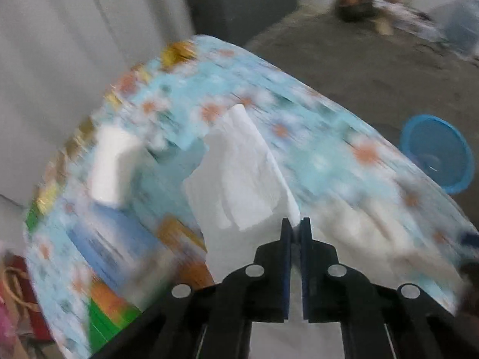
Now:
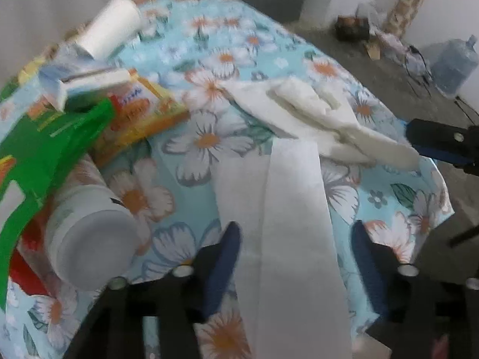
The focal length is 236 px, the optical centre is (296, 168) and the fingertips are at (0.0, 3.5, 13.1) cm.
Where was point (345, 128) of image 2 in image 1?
[401, 256]
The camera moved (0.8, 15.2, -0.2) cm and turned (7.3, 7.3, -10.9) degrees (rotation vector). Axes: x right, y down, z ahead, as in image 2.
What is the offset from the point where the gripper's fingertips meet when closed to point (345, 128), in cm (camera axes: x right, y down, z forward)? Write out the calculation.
Same point in image 1: (401, 256)
Lens distortion: significant, but it mostly cancels in the depth
With the camera's turn undone = (401, 256) rotated by (-7.3, -7.3, 10.9) degrees = (351, 303)
Parallax in y = 303 − 128 = 175 px
Pixels from centre = 303 − 168 = 135 px
Depth = (focal length × move down − pixels from centre × move ahead) ÷ parallax = (236 × 15.2 − 135 × (-0.2)) ÷ 175 = (3587.2 − (-27)) ÷ 175 = 3614.2 ÷ 175 = 20.7 cm
Right of the camera = (x − centre x) × depth ÷ focal length = (345 − 296) × 20.7 ÷ 236 = 4.3 cm
Down from the camera = (y − centre y) × depth ÷ focal length = (128 − 168) × 20.7 ÷ 236 = -3.5 cm
From the fingertips = (right, down, depth) − fingertips = (4.3, -3.5, 20.7) − (0.0, 3.5, 13.1) = (4.3, -7.0, 7.6) cm
Is that point where the fingertips would close? no
